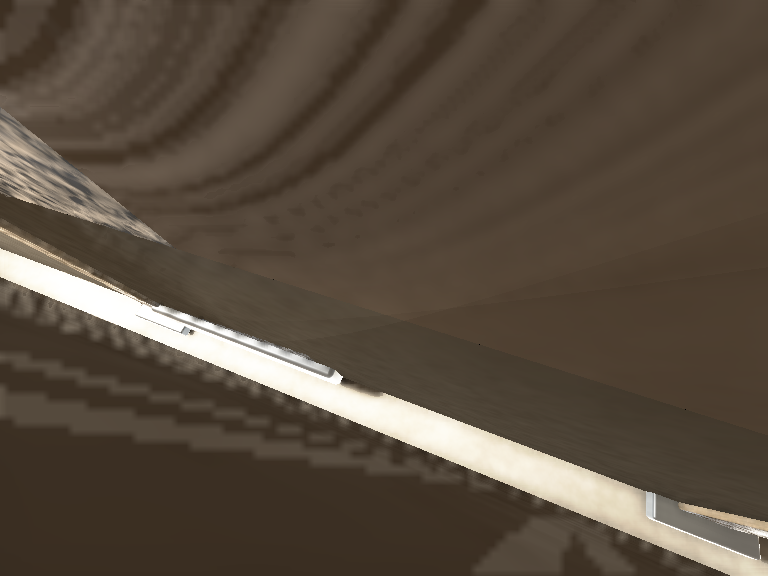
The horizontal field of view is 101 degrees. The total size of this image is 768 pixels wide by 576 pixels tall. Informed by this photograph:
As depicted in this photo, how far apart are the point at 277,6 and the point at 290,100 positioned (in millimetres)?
43

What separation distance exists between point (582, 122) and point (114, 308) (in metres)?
2.15

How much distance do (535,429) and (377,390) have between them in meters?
0.69

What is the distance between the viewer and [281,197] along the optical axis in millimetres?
262

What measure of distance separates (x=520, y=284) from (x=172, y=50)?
267 millimetres

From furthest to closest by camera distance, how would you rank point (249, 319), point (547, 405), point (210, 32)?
point (249, 319) → point (547, 405) → point (210, 32)

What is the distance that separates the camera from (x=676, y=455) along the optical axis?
0.54 metres

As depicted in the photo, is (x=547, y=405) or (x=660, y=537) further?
(x=660, y=537)

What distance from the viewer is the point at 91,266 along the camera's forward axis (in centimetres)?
111.5

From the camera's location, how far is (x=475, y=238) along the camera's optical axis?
21.9cm

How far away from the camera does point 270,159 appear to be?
22.3cm

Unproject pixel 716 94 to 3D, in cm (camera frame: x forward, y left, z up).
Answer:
(10.6, -11.2, 6.5)

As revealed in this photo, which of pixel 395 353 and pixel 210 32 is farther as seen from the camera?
pixel 395 353

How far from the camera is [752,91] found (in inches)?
4.03

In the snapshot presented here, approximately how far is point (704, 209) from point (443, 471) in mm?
278

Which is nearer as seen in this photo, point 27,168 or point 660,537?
point 27,168

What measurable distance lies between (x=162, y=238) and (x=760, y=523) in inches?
59.32

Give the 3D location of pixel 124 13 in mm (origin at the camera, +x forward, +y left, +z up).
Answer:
(160, 132, 140)

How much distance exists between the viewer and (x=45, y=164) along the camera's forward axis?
0.39m

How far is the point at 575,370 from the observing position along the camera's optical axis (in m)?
0.36

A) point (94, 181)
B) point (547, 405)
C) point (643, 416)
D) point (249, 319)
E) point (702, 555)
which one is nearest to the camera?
point (94, 181)

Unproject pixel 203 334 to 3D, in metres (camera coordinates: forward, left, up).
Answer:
(1.545, 0.886, -0.228)

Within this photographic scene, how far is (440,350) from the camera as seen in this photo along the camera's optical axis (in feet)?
1.60
